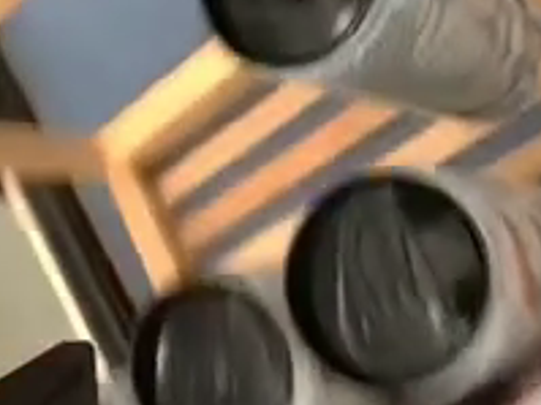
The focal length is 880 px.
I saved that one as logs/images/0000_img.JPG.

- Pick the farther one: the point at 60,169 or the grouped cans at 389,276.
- the point at 60,169
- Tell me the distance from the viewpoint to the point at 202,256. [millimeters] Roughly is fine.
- about 428 mm
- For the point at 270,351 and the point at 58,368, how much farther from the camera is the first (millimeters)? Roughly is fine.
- about 132 mm
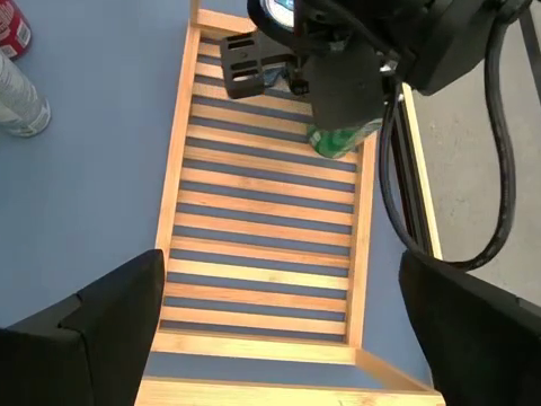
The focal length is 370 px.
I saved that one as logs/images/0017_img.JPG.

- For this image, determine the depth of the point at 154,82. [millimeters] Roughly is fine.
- about 443 mm
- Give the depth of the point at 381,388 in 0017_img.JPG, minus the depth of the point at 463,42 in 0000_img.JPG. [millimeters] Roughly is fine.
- 195 mm
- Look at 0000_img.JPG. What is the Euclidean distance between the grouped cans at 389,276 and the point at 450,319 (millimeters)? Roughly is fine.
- about 18 mm
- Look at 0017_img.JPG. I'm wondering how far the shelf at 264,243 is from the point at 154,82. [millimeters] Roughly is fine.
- about 240 mm
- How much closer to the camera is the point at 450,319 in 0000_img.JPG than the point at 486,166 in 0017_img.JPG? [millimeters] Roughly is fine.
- 1396 mm
